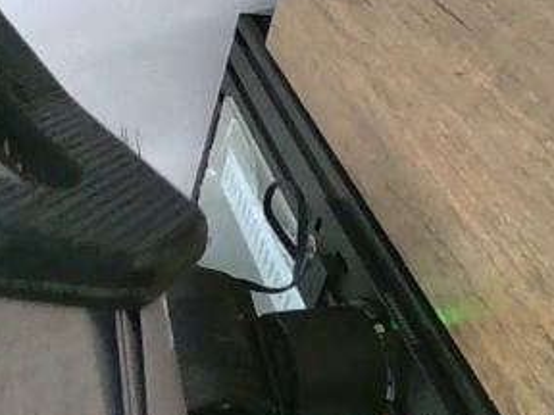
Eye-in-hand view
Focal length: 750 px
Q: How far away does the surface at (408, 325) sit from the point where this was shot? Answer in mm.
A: Estimated at 380 millimeters.
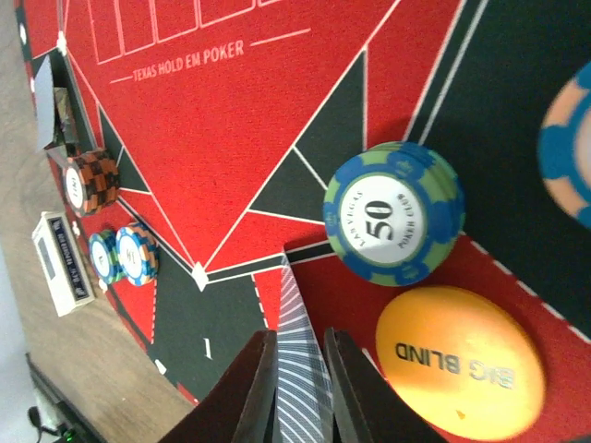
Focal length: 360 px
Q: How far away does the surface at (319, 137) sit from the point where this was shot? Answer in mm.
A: Estimated at 128 millimeters.
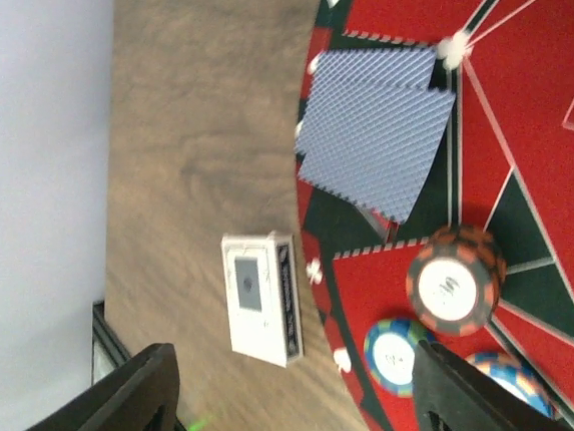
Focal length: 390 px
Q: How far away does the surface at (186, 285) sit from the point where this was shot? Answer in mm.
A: Estimated at 401 millimeters.
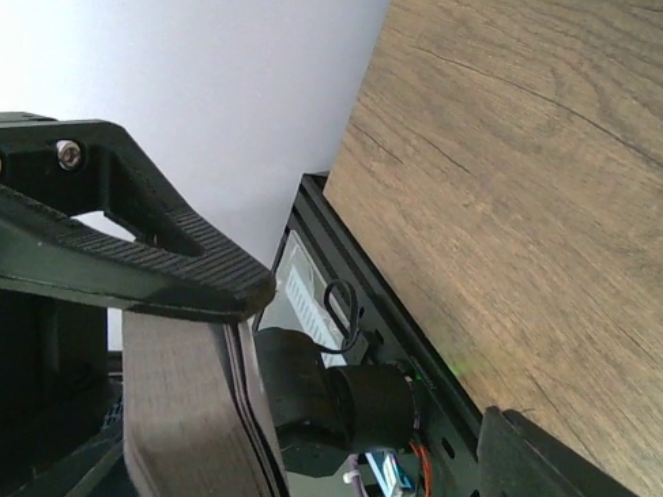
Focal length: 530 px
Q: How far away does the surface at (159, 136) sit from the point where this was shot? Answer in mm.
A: Estimated at 544 millimeters.
